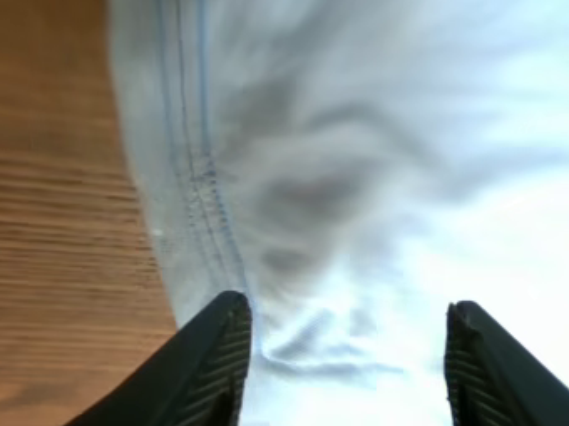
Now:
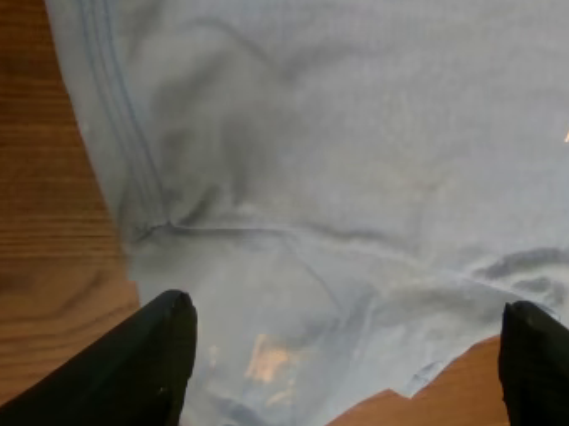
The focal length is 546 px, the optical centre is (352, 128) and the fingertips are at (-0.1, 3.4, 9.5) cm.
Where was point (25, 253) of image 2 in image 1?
[68, 364]
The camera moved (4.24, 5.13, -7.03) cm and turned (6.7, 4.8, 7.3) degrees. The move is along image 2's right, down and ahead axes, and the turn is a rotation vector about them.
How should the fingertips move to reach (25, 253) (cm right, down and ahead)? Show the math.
Same point in image 1: (68, 364)
Lens distortion: small
Without the rotation = (68, 364) rotated by (-6.7, -4.8, -7.3) degrees = (27, 501)
Parallax in y = 501 − 253 = 248 px
Pixels from centre = 501 − 128 = 373 px
Depth = (focal length × move down − pixels from centre × move ahead) / parallax = (546 × 5.13 − 373 × (-7.03)) / 248 = (2800.98 − (-2622.19)) / 248 = 5423.17 / 248 = 21.9 cm
Right of the camera = (x − centre x) × depth / focal length = (25 − 352) × 21.9 / 546 = -13.1 cm
Down from the camera = (y − centre y) × depth / focal length = (253 − 128) × 21.9 / 546 = 5.0 cm
Offset = (right, down, depth) − fingertips = (-13.1, 5.0, 21.9) − (-0.1, 3.4, 9.5) = (-13.0, 1.6, 12.4) cm
Between the fingers? no
